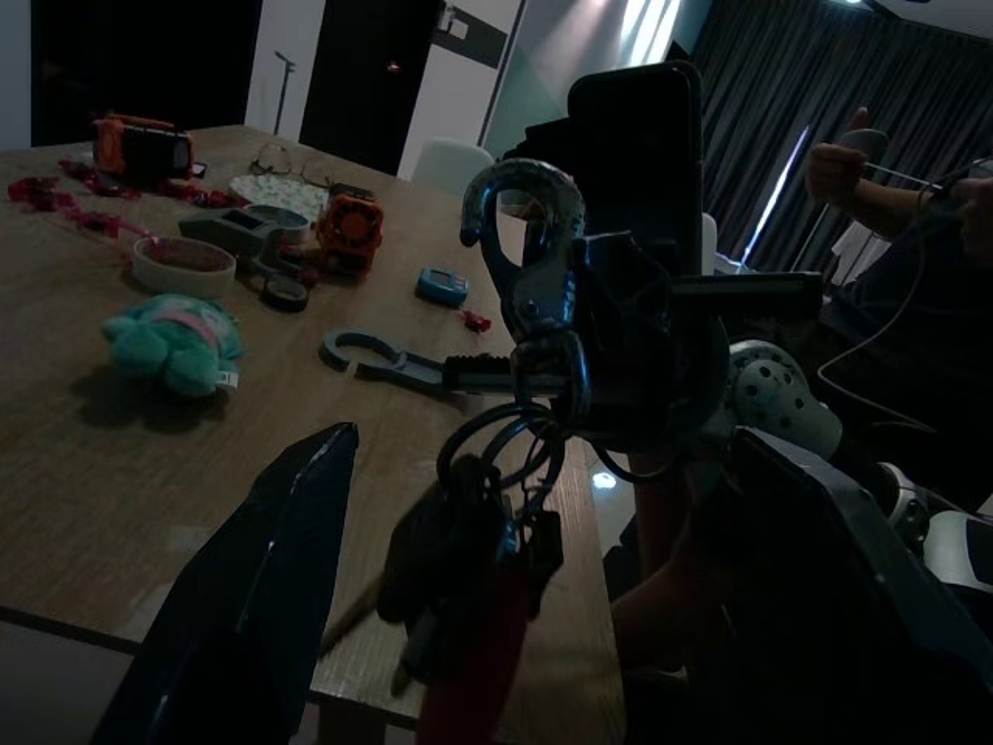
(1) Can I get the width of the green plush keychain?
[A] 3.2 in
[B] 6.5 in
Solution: [A]
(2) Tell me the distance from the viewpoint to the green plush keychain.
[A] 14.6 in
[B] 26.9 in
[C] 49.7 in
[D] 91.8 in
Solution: [A]
